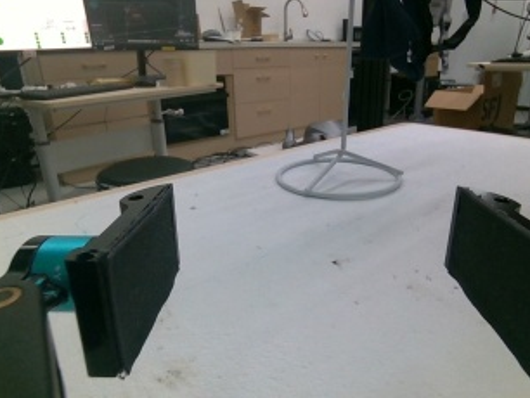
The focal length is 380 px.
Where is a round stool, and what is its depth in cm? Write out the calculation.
Position in the image: (141, 168)
Edge pixels: (95, 179), (185, 159)
Size in pixels = √((185 − 95)² + (179 − 159)²) = 92 px
Physical size ≈ 30.1 cm
Distance from the camera = focal length × physical size / size in pixels = 380 × 30.1 / 92 = 124.3 cm
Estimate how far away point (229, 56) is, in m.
2.854
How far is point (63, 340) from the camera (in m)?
0.187
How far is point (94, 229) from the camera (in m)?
0.308
